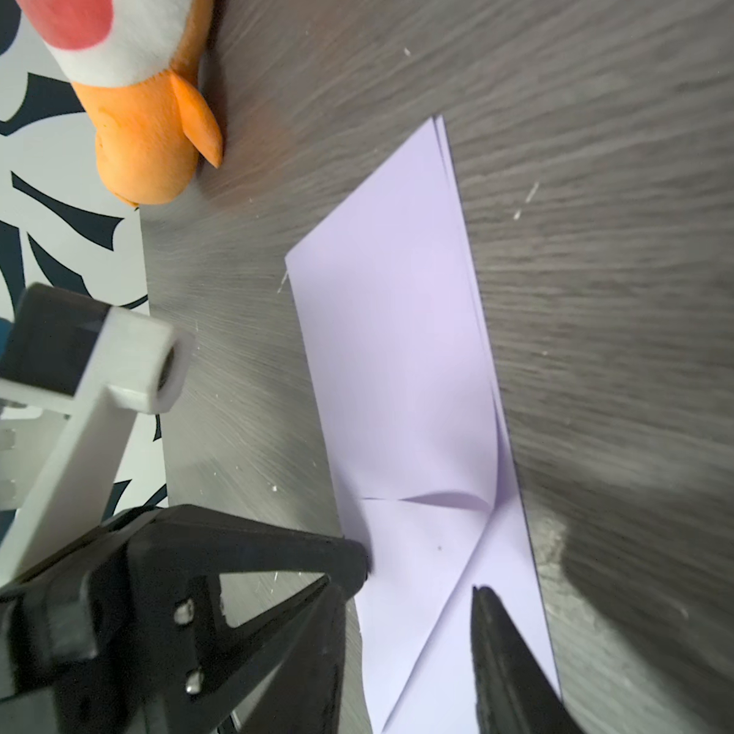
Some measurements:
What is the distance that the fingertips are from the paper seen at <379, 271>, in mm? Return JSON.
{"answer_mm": 96}

